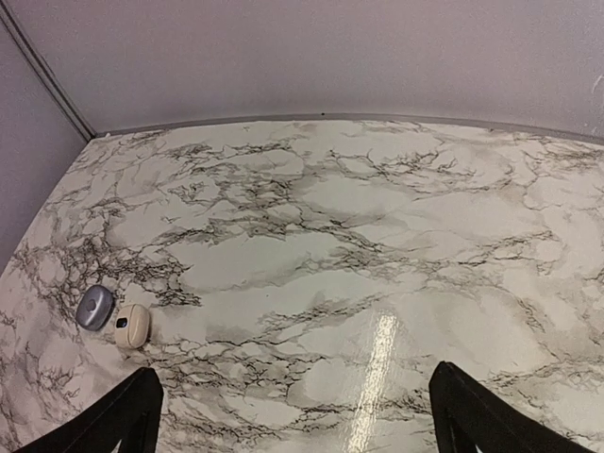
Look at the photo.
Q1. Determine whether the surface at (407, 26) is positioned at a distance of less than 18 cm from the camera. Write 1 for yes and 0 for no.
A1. 0

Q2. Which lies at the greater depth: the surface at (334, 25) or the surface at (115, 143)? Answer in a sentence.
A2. Of the pair the surface at (334, 25) and the surface at (115, 143), the one farther out is the surface at (115, 143).

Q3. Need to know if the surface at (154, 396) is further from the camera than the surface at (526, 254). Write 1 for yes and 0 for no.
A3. 0

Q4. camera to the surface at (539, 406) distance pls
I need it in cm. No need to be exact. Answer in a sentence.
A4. The estimated depth of the surface at (539, 406) from the camera is 20 cm.

